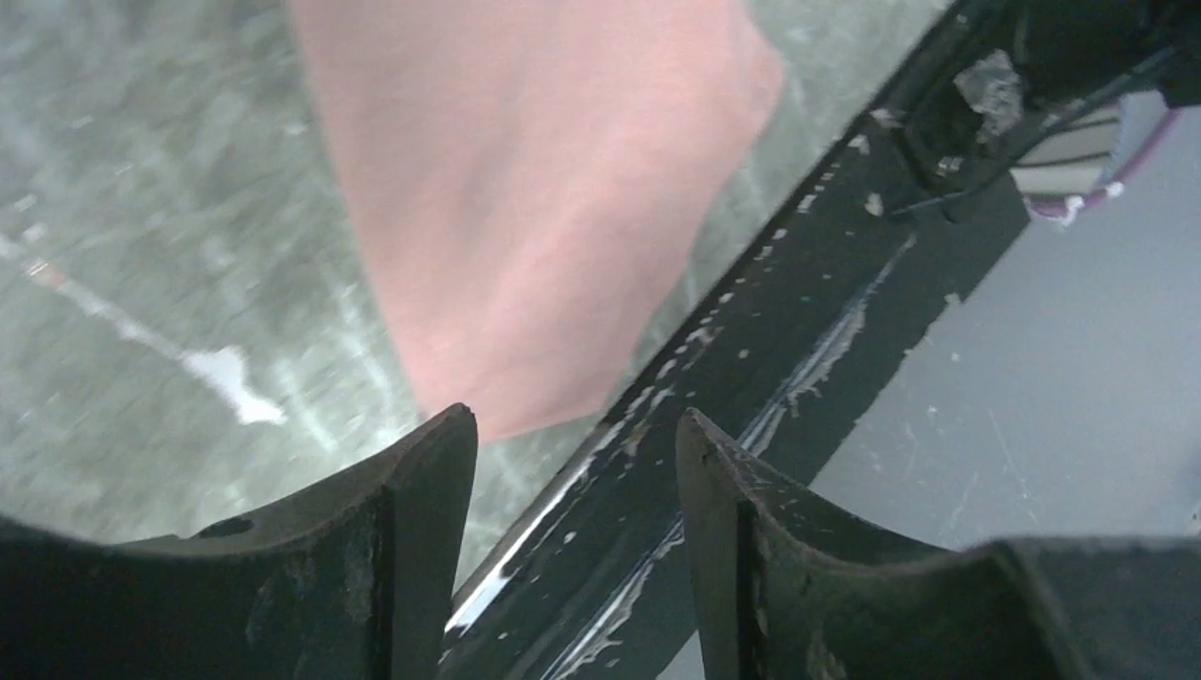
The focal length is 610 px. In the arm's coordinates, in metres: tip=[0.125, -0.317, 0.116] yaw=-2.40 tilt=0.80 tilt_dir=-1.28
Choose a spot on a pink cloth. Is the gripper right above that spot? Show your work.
Pink cloth: at (544, 123)
Going straight down, the gripper lands at: (477, 341)
Error right in the picture: about 0.027 m
Error up in the picture: about 0.084 m
Picture right, in the arm's axes = (cos(yaw), sin(yaw)) = (cos(-2.40), sin(-2.40)) = (-0.737, -0.675)
Picture up, in the arm's axes = (-sin(yaw), cos(yaw)) = (0.675, -0.737)
Move = error right * picture right + error up * picture up = 0.027 * (-0.737, -0.675) + 0.084 * (0.675, -0.737) = (0.037, -0.080) m
Goal = tip + move = (0.125, -0.317) + (0.037, -0.080) = (0.162, -0.397) m
Distance to move = sqrt(0.037^2 + (-0.080)^2) = 0.088 m
Lined up (within 0.02 m)? 0.088 >= 0.02, so no
